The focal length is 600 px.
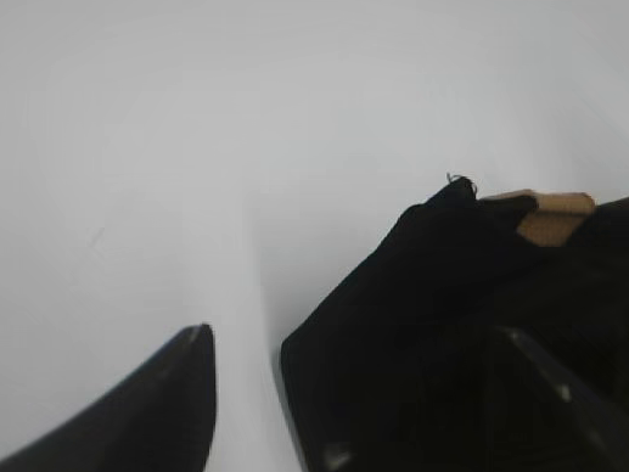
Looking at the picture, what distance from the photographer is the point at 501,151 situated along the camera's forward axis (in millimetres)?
390

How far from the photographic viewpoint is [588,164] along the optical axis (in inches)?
15.75

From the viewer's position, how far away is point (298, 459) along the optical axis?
0.251m

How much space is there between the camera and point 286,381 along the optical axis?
0.264 meters

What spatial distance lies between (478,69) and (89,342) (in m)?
0.330

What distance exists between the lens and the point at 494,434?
11.2 centimetres

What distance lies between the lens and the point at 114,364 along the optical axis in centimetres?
25.9

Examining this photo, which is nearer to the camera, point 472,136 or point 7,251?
point 7,251

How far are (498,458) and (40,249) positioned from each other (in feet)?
0.772

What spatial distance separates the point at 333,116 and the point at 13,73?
0.184m

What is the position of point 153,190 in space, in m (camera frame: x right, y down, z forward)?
(-0.083, -0.024, 0.315)

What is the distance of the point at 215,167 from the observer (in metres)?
0.333

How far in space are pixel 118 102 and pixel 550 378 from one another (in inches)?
12.12

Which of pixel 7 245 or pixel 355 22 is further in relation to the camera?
pixel 355 22

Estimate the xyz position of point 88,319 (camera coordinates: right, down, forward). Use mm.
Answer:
(-98, 36, 267)

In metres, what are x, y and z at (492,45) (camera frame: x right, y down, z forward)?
(0.141, -0.151, 0.464)

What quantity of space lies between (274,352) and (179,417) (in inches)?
7.09

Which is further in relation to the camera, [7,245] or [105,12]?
[105,12]

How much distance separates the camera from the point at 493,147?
391mm

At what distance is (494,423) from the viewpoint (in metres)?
0.112
